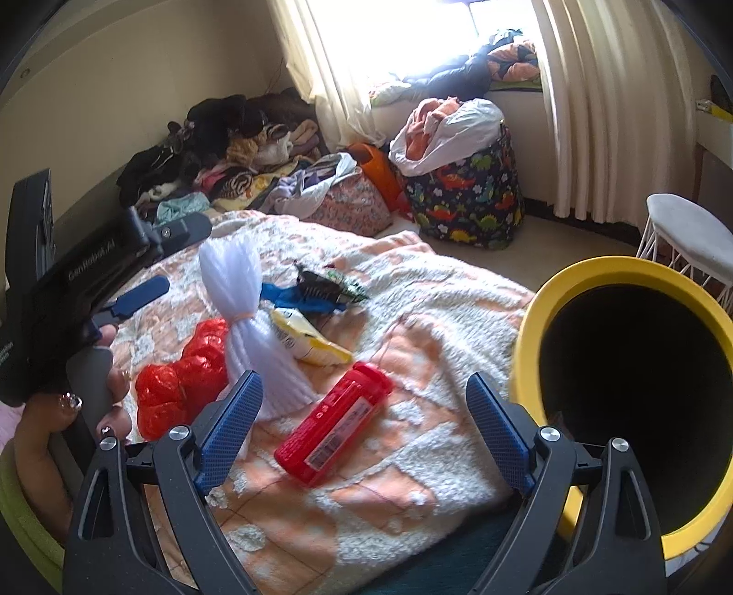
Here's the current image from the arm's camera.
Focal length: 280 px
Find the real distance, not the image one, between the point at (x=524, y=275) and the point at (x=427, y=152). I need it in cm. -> 58.4 cm.
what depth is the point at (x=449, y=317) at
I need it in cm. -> 23.3 cm.
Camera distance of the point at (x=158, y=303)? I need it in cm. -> 43.6 cm.
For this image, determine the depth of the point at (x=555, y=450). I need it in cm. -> 5.9 cm.
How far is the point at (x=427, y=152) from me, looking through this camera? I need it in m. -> 0.909 m.
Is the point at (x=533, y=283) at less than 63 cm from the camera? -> No.
